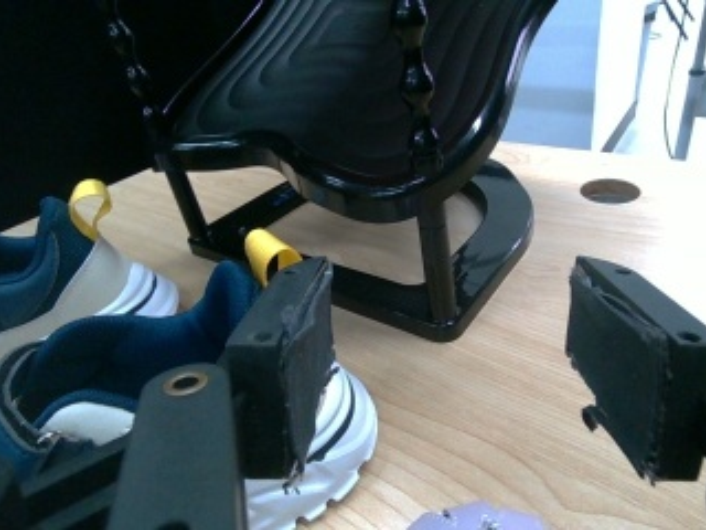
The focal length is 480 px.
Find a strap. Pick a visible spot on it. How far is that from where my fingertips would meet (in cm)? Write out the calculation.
Where the fingertips would meet: at (446, 301), depth ≈ 11.2 cm
Strap: at (89, 188), depth ≈ 28.3 cm
Ahead = object depth − fingertip depth = 28.3 − 11.2 = 17.1 cm
Right of the fingertips ≈ -19.8 cm
Down from the fingertips ≈ -5.4 cm
Total distance = √(ahead² + right² + down²) = √(17.1² + (-19.8)² + (-5.4)²) = 26.7 cm
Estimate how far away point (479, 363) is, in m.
0.273
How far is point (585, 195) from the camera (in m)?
0.419
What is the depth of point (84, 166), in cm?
110.8
